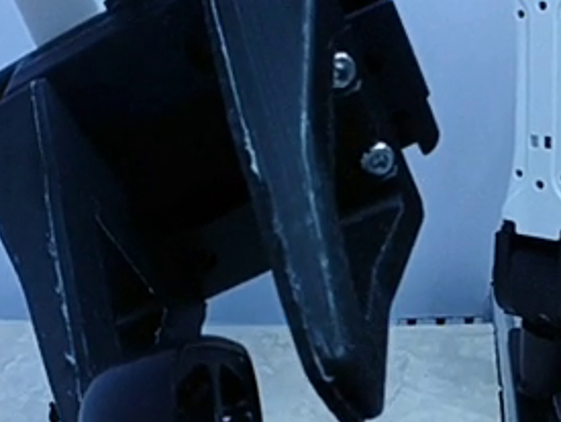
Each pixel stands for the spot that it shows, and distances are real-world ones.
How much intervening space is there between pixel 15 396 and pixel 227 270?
0.560 meters

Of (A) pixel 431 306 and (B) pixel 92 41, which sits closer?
(B) pixel 92 41

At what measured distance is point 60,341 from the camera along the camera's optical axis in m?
0.106

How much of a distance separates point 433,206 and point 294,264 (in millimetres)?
662

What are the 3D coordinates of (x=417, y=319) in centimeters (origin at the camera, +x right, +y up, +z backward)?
(14.7, -11.7, -76.3)

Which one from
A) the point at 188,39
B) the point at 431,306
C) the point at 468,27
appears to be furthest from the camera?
the point at 431,306

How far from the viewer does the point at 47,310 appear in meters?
0.109

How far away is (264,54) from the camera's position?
4.46 inches

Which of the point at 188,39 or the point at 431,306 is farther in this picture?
the point at 431,306

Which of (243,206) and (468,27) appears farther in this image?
(468,27)

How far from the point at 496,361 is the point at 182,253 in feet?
1.689

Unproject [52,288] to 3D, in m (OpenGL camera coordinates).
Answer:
(-0.036, -0.012, -0.110)

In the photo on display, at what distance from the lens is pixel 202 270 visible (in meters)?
0.157

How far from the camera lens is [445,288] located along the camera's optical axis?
76.3 centimetres

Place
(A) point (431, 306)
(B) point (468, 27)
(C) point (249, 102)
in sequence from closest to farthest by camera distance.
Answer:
(C) point (249, 102) < (B) point (468, 27) < (A) point (431, 306)

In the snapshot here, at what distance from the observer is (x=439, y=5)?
2.212 ft

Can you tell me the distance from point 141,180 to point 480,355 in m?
0.534

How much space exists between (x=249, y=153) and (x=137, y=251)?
4.3cm

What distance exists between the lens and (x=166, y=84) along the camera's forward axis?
0.139 m

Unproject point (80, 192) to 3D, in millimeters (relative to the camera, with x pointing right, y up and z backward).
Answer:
(-35, 3, -124)

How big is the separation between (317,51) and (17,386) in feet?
2.080

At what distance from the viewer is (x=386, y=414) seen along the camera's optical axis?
55.4 centimetres

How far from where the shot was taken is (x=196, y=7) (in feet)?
0.433
